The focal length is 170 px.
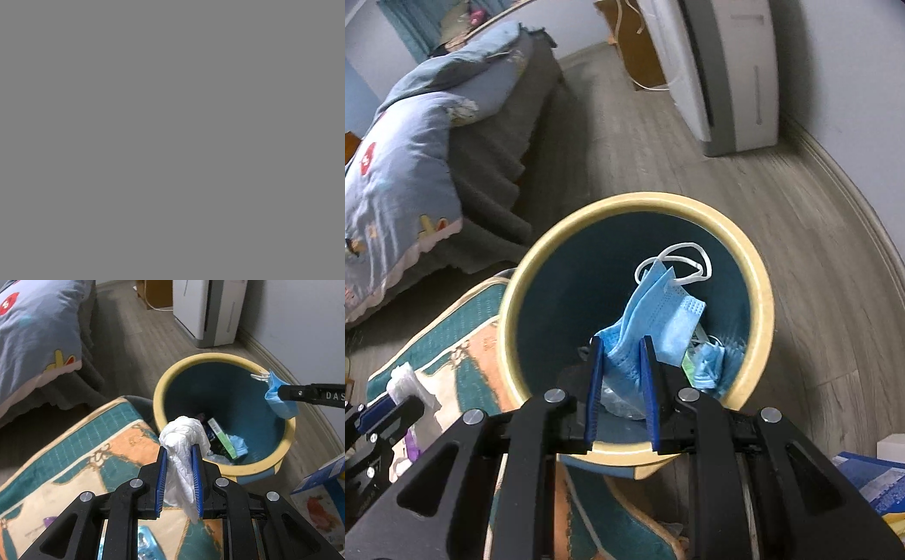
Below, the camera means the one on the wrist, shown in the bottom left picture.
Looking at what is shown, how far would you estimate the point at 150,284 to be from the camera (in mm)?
894

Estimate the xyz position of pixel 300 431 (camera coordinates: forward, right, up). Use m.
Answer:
(0.520, 0.507, -0.056)

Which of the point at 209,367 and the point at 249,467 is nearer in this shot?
the point at 249,467

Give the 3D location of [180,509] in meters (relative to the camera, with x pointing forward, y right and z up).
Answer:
(0.209, 0.010, -0.126)

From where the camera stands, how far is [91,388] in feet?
1.56

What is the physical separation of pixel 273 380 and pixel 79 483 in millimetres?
337

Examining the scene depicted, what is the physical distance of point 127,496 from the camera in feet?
0.22

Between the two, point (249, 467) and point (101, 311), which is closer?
point (249, 467)

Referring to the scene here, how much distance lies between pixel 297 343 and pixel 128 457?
723 millimetres

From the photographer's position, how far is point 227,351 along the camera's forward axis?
2.535ft

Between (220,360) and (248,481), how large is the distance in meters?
0.25

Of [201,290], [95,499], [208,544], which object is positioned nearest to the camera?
[95,499]

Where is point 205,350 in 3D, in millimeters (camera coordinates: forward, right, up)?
(775, 162, 351)

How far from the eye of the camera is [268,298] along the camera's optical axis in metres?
0.50

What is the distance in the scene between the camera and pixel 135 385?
2.131 ft

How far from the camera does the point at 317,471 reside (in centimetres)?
36.1

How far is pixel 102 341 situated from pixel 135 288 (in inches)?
50.90

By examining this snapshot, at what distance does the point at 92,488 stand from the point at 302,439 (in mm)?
687

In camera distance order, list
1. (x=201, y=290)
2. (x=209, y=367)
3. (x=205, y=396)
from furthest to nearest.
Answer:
(x=201, y=290) > (x=205, y=396) > (x=209, y=367)

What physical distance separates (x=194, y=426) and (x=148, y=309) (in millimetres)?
1312

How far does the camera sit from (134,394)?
626 mm

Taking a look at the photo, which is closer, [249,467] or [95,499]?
[95,499]

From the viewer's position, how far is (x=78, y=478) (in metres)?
0.23
